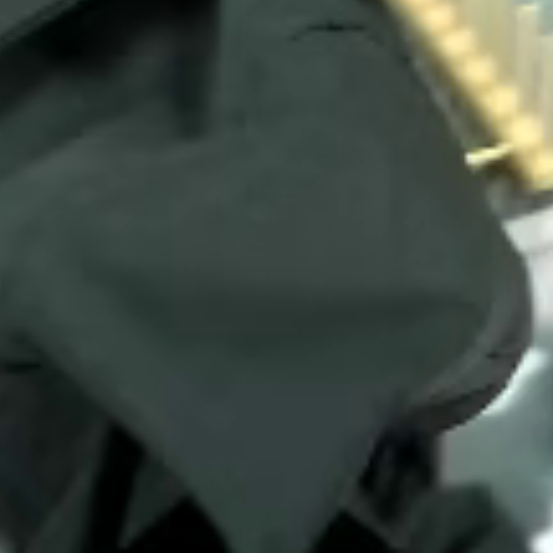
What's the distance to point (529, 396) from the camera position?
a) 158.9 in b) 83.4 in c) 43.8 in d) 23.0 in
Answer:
d) 23.0 in
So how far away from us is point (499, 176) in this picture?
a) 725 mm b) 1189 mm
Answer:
a) 725 mm
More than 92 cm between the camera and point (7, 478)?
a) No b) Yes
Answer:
a) No
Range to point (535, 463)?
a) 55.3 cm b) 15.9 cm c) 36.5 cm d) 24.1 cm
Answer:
a) 55.3 cm
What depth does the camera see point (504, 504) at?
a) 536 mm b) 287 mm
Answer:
a) 536 mm
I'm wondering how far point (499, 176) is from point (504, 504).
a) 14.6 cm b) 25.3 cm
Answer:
b) 25.3 cm
